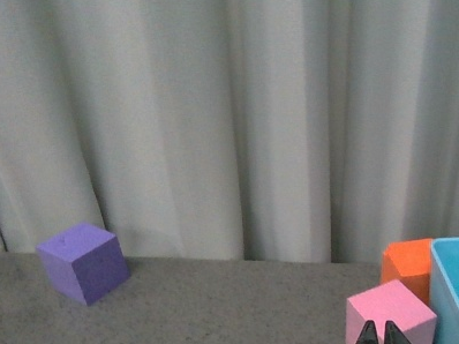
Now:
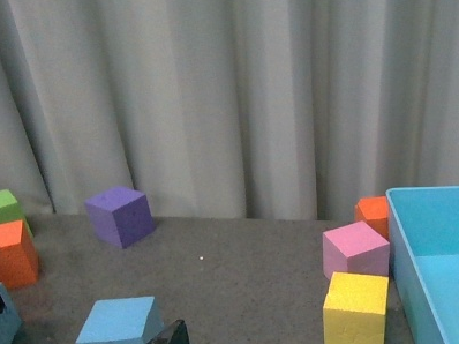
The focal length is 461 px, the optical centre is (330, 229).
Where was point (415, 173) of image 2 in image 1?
[449, 204]
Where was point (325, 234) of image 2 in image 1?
[350, 300]
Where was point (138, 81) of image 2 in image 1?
[106, 91]
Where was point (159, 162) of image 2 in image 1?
[135, 191]
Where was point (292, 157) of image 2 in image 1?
[302, 188]
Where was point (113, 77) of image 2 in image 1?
[73, 86]
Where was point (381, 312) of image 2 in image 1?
out of view
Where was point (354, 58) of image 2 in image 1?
[384, 64]
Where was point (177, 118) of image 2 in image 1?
[155, 139]
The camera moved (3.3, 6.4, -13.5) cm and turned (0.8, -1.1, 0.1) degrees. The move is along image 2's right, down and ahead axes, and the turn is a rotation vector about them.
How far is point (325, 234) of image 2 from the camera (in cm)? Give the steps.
Match in image 1: (350, 300)
Lens distortion: small
Without the rotation = (350, 300) rotated by (-0.8, 1.1, -0.1) degrees = (359, 307)
Disparity in y = 307 - 234 = 73 px
Pixels from centre = 307 - 229 = 78 px
Depth = (focal length · move down - pixels from centre · move ahead) / disparity = (461 · 6.4 - 78 · (-13.5)) / 73 = (2950.4 - (-1053)) / 73 = 4003.4 / 73 = 54.8 cm
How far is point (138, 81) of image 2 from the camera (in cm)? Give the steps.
Match in image 1: (106, 91)
Lens distortion: small
Without the rotation = (106, 91) rotated by (-0.8, 1.1, -0.1) degrees = (117, 100)
Disparity in x = 117 - 138 = -21 px
Pixels from centre = 117 - 330 = -213 px
Depth = (focal length · move right - pixels from centre · move ahead) / disparity = (461 · 3.3 - (-213) · (-13.5)) / (-21) = (1521.3 - 2875.5) / (-21) = -1354.2 / (-21) = 64.5 cm
